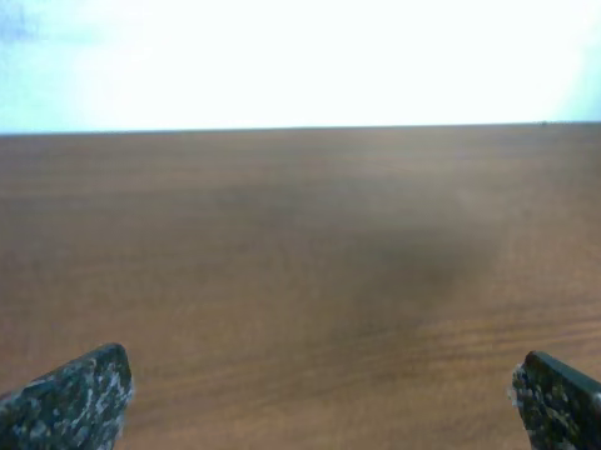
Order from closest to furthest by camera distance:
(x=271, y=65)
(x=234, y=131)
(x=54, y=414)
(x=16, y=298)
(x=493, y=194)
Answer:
(x=54, y=414), (x=16, y=298), (x=493, y=194), (x=271, y=65), (x=234, y=131)

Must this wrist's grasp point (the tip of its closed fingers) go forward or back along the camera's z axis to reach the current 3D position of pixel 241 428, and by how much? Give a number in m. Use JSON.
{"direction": "forward", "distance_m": 0.169}

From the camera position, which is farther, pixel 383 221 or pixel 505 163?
pixel 505 163

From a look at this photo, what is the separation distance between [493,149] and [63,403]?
2.104 ft

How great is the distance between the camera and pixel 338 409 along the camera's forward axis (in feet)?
0.901

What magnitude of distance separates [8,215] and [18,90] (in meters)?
0.196

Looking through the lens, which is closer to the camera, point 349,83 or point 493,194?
point 493,194

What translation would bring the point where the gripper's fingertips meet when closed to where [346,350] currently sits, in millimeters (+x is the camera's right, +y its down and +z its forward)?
(29, 63, 217)

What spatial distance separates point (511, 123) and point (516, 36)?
148 mm

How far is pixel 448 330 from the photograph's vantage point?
0.329 meters

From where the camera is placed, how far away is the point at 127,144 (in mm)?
550

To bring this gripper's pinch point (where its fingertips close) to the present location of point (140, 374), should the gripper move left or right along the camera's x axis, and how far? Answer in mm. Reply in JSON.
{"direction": "left", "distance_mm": 118}

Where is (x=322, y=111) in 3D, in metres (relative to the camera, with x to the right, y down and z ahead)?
(0.034, -0.170, 0.611)

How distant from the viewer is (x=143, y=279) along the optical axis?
36.4cm

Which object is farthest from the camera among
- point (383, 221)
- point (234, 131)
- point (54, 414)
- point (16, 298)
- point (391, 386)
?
point (234, 131)

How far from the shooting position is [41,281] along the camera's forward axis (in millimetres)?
358

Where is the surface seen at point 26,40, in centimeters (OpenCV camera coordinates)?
(-31.6, -21.5, 49.5)

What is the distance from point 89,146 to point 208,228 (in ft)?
0.779

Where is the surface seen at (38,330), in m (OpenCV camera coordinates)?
(-0.195, 0.079, 0.318)

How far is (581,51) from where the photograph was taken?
2.030 feet

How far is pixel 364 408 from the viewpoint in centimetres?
27.6

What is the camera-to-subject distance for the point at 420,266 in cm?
38.8

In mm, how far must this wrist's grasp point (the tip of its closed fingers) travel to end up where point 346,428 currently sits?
199

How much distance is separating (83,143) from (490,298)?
1.709ft

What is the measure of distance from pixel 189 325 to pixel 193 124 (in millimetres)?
350

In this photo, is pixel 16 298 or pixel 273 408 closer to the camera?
pixel 273 408

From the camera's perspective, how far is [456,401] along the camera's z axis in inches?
11.02
